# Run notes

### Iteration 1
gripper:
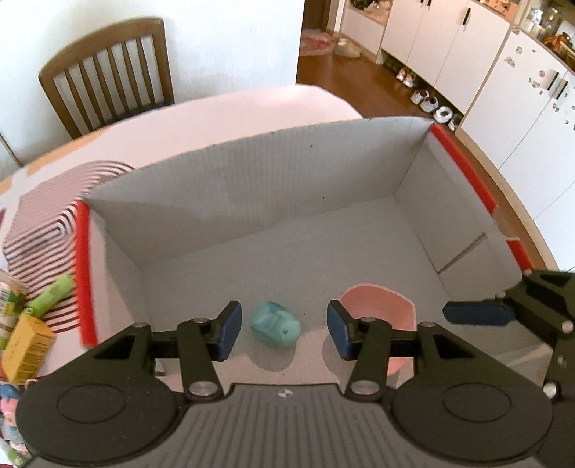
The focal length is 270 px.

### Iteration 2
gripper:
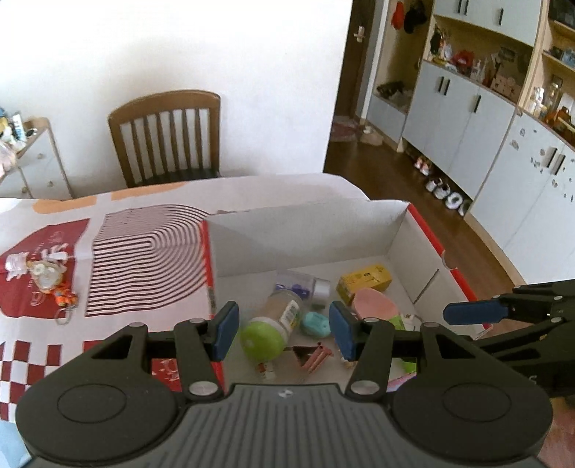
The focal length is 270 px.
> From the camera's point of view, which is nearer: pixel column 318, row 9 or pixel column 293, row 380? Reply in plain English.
Pixel column 293, row 380, it seems.
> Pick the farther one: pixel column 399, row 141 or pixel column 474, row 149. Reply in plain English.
That would be pixel column 399, row 141.
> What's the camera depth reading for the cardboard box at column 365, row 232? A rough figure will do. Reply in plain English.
It's roughly 38 centimeters from the lens.
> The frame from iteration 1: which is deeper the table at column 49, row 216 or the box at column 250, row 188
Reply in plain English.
That would be the table.
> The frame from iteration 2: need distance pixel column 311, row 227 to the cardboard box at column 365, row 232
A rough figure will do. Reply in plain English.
Approximately 9 centimeters.
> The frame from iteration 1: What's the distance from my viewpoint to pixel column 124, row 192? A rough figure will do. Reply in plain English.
I'd estimate 15 centimeters.
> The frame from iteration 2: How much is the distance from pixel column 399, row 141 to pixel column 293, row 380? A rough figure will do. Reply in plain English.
263 centimeters or so.
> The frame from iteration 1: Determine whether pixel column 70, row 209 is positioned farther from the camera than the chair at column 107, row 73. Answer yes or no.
no
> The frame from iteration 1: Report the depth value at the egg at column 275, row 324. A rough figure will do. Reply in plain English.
The depth is 20 centimeters.
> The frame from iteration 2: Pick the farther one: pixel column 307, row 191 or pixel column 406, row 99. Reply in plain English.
Pixel column 406, row 99 is the farther one.
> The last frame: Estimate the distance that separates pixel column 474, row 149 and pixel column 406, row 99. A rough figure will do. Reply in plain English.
Estimated: 101 centimeters.
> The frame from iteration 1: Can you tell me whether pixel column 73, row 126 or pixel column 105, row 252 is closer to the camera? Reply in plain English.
Pixel column 105, row 252 is the nearer one.
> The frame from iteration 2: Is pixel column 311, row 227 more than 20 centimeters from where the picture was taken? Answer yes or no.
yes
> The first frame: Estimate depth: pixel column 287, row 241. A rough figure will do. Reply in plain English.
The depth is 25 centimeters.
